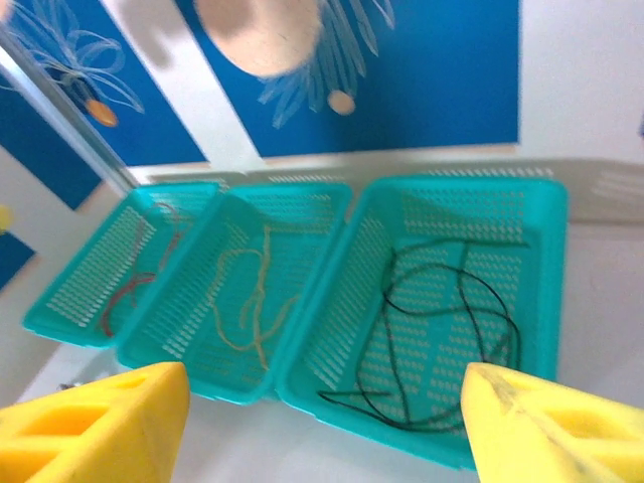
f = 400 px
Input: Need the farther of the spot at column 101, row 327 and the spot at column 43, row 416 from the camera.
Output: spot at column 101, row 327
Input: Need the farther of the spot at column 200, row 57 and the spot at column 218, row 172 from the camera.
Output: spot at column 218, row 172
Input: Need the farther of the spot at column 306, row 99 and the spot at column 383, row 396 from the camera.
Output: spot at column 306, row 99
